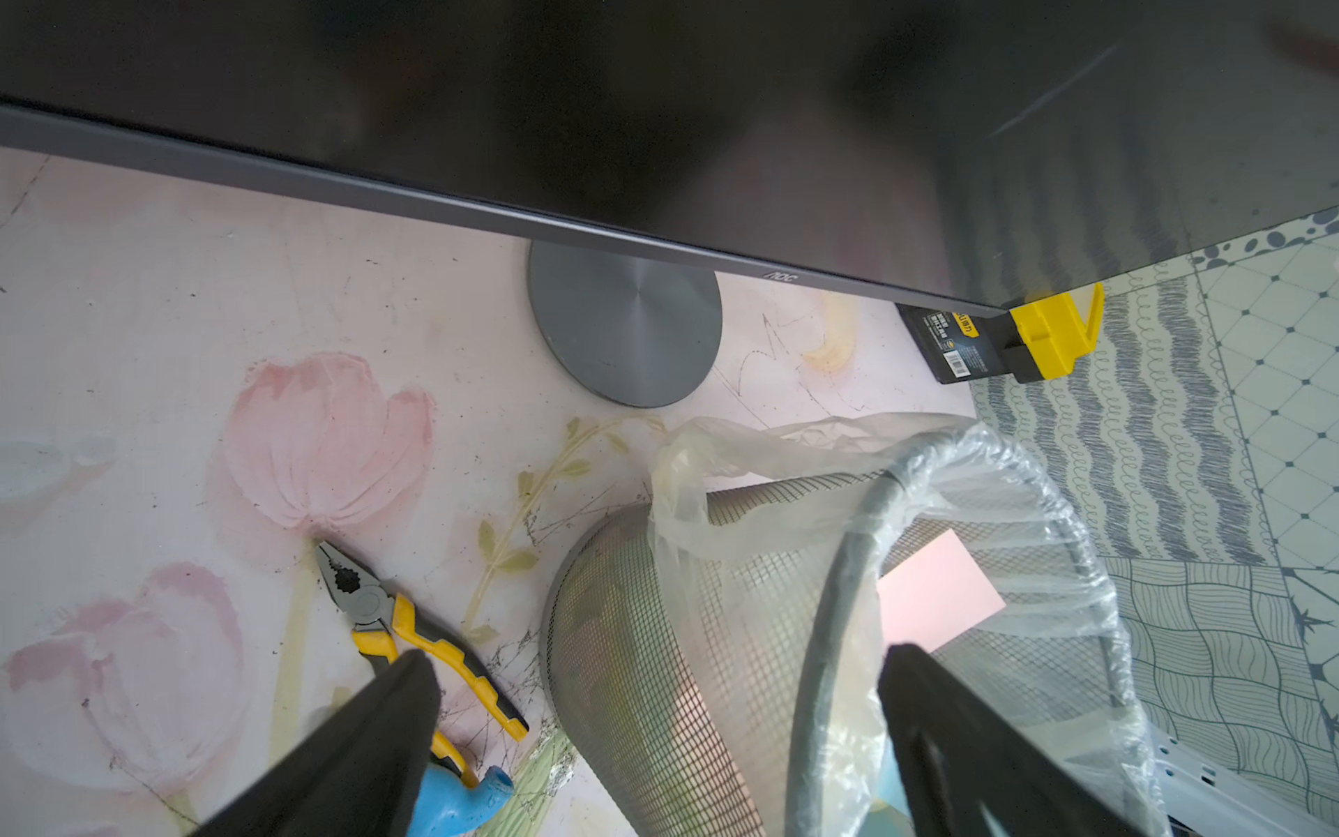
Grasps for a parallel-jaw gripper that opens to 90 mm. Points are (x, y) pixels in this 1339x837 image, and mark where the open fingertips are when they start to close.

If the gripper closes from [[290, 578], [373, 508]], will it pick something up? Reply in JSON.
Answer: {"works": false, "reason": "off_balance"}

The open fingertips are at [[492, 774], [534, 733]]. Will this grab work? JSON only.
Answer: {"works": false, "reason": "slips"}

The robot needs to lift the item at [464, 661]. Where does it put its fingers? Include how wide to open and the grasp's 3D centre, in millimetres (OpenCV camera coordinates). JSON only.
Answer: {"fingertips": [[411, 667], [455, 603]], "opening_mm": 40, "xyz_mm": [-146, 136, 303]}

